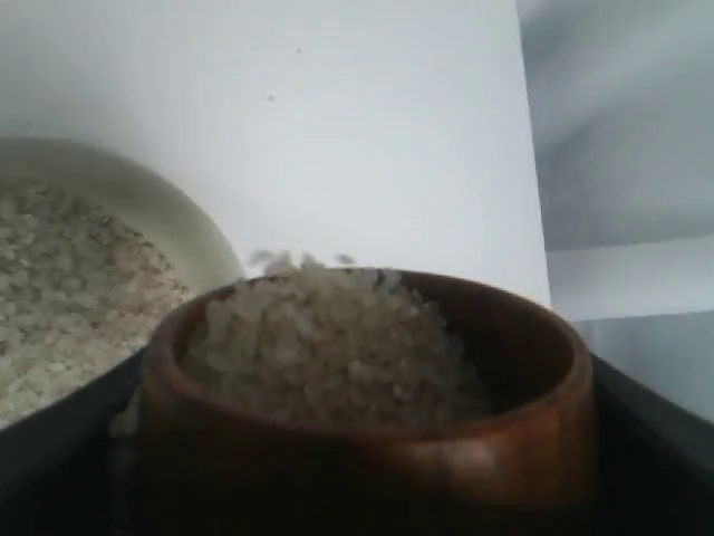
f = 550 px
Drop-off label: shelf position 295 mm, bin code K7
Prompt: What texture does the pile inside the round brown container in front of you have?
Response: Grainy, with small loose pieces

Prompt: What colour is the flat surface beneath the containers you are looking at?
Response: White

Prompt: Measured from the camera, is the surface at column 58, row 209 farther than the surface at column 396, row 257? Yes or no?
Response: No.

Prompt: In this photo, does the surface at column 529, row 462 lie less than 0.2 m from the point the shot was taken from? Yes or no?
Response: Yes.

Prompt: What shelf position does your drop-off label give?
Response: 295 mm

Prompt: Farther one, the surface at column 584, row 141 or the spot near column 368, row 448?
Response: The surface at column 584, row 141.

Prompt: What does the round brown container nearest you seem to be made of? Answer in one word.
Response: Wood

